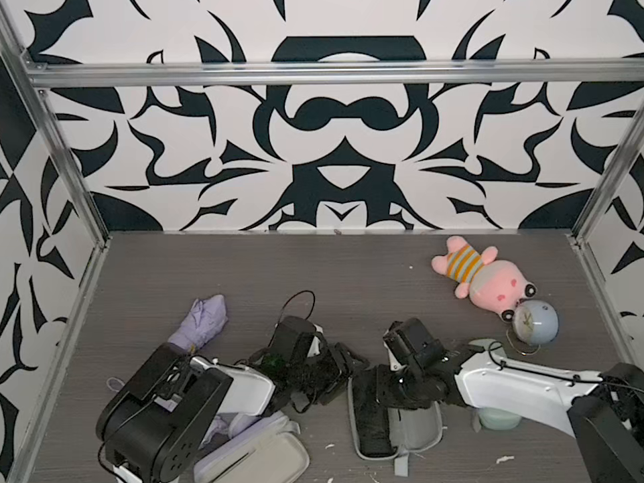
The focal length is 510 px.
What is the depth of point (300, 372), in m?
0.834
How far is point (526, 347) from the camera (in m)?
1.010
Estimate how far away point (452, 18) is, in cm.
88.7
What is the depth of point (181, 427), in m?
0.512
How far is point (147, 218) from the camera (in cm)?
125.3
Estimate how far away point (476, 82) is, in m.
0.988
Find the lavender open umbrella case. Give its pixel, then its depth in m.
(269, 469), 0.858 m
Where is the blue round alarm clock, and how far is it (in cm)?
(535, 323), 97.4 cm
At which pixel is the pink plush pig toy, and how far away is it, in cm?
(498, 287), 104.8 cm
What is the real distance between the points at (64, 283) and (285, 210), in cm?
52.8
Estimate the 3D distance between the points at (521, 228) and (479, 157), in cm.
24.5
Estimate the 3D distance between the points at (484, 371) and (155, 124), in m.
0.811
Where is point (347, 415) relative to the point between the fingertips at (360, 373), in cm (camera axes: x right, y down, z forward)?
-2.6, 7.0, -3.7
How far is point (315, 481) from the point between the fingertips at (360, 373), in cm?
20.9
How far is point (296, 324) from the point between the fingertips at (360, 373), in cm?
21.4
